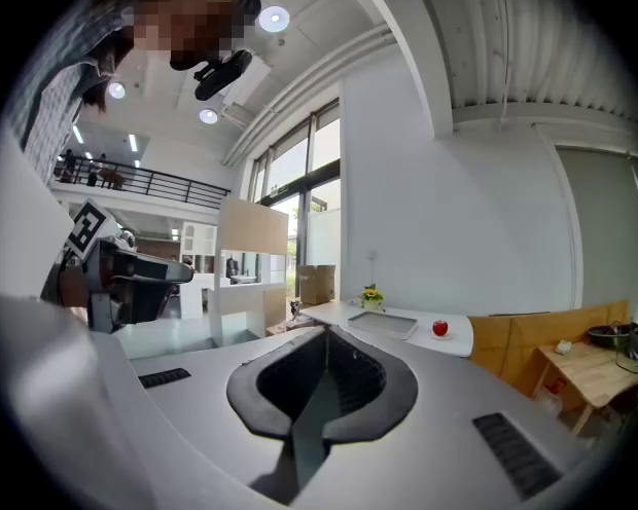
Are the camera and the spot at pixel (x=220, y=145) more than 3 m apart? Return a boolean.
True
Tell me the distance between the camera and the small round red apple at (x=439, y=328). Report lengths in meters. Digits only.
0.60
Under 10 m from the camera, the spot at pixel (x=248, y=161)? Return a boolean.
True
